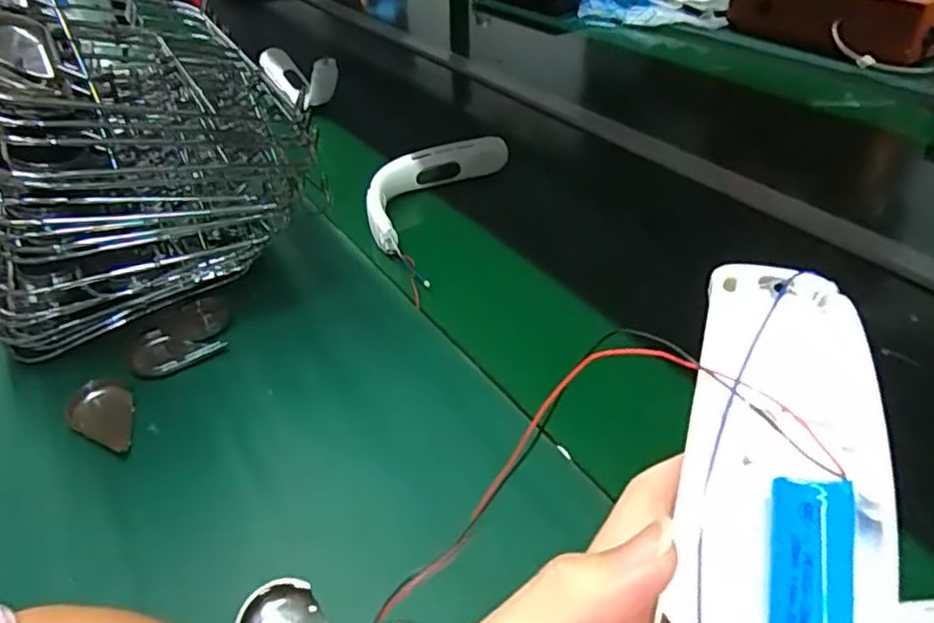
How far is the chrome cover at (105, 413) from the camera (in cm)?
51.9
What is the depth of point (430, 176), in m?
0.751
